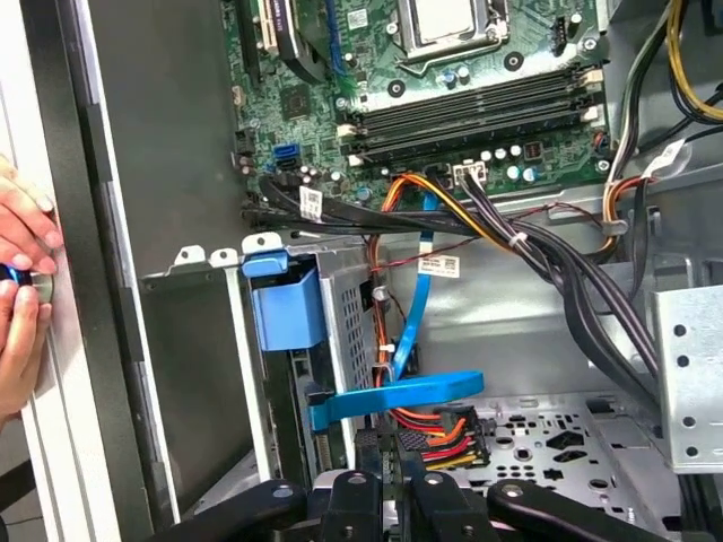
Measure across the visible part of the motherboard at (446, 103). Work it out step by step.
True span ~ 24.3 cm
Edges: (234, 103), (603, 103)
Span in the image = 603 - 234 = 369 px
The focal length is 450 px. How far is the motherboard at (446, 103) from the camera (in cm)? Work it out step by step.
Distance = focal length * true span / span in the image = 450 * 24.3 / 369 = 29.6 cm
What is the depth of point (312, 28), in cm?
26.2
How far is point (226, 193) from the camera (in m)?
0.30
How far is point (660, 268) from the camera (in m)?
0.22
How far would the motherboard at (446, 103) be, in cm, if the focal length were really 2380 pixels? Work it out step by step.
Distance = focal length * true span / span in the image = 2380 * 24.3 / 369 = 156.7 cm
